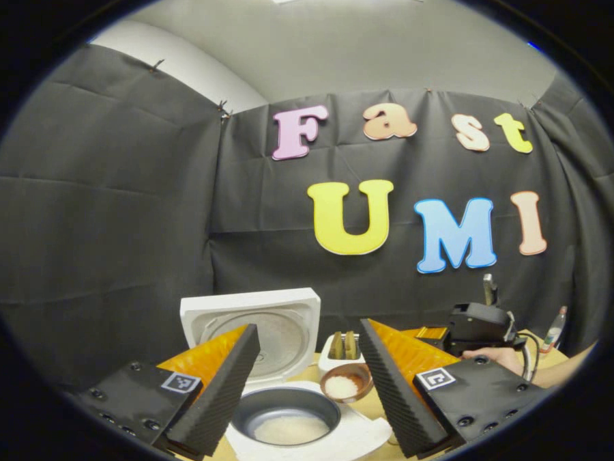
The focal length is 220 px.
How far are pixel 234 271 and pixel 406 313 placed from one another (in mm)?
819

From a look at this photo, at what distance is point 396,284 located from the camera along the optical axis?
2.700 ft

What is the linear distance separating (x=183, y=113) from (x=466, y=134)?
4.715 feet

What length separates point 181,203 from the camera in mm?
886

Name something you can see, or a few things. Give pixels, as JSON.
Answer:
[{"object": "bottle", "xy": [554, 328]}, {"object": "white rice cooker", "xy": [303, 453]}]

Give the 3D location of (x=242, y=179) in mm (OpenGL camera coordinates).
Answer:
(-335, 303, -1072)

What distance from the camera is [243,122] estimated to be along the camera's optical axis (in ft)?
3.74

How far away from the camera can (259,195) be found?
103.7 centimetres

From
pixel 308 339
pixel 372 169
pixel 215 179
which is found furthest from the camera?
pixel 215 179

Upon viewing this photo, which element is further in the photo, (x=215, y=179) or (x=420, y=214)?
(x=215, y=179)

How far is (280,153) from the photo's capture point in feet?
3.45

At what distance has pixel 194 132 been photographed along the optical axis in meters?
0.95

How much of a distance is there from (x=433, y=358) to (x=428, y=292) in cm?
84.6

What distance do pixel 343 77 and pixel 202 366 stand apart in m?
2.74

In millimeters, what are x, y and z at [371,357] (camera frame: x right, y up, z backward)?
(40, -89, -110)

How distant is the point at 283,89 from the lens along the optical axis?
2155 millimetres

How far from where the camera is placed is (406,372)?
74mm

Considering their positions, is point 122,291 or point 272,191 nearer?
point 122,291
